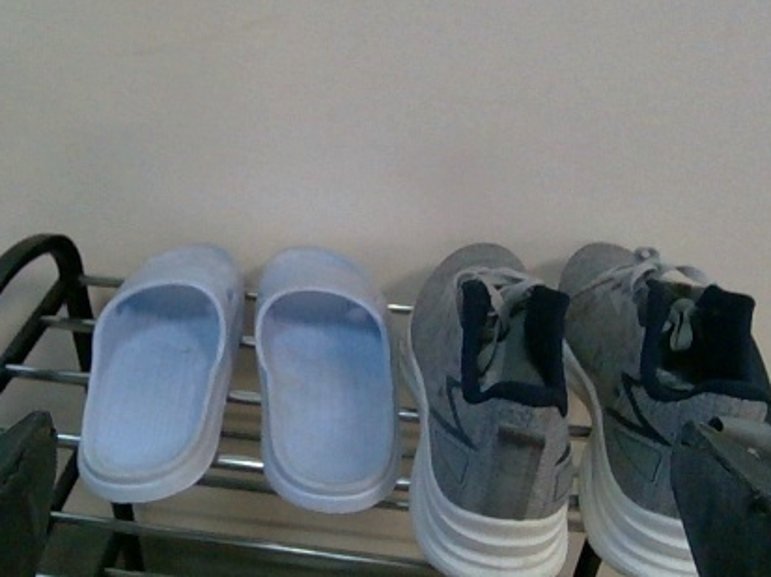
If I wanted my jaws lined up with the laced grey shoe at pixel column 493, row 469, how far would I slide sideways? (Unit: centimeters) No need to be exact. Right: 8cm
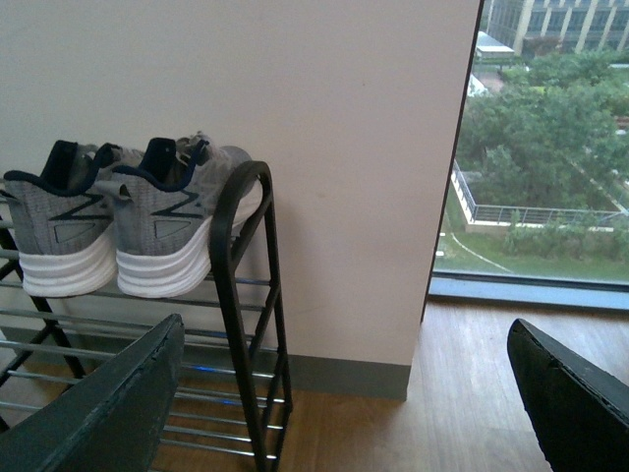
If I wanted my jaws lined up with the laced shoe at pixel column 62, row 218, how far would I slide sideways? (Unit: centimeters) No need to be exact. Left: 23cm
